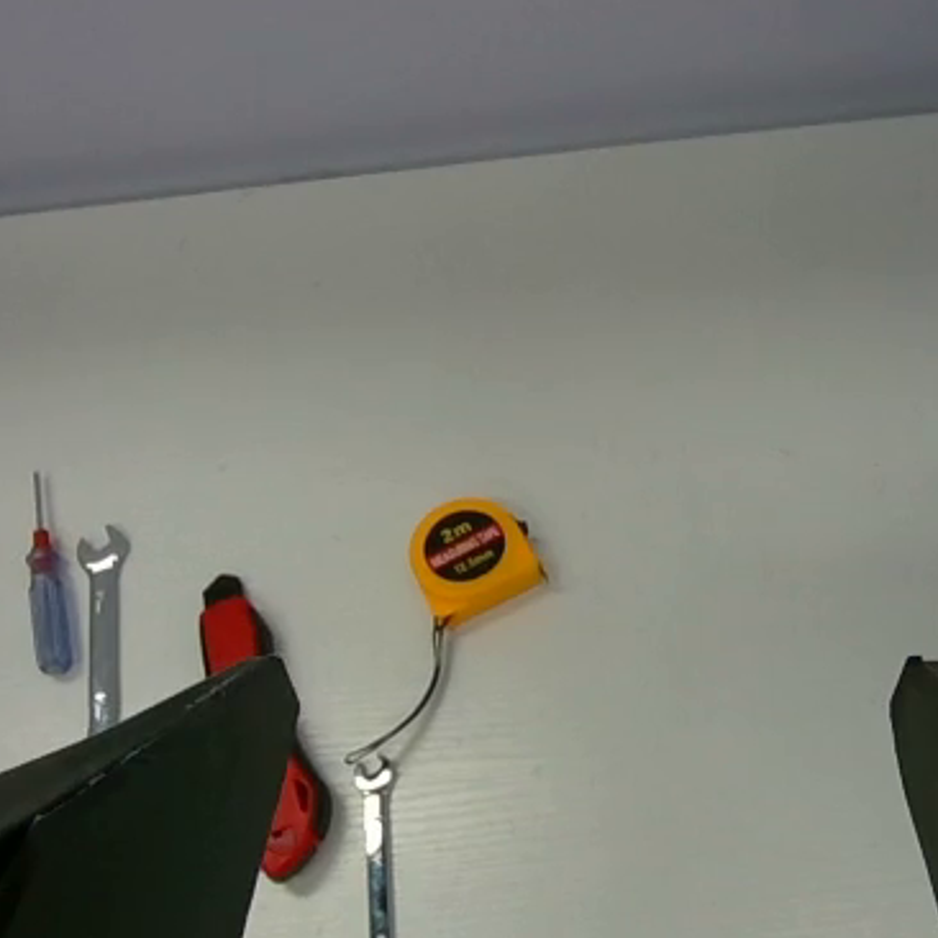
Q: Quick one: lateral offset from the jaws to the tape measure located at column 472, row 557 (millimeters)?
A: 55 mm to the left
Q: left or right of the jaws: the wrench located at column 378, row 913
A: left
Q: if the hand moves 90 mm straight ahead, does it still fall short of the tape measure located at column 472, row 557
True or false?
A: true
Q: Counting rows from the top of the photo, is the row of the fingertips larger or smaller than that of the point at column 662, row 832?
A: smaller
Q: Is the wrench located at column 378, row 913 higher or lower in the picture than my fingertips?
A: lower
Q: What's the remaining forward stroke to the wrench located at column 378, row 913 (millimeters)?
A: 78 mm
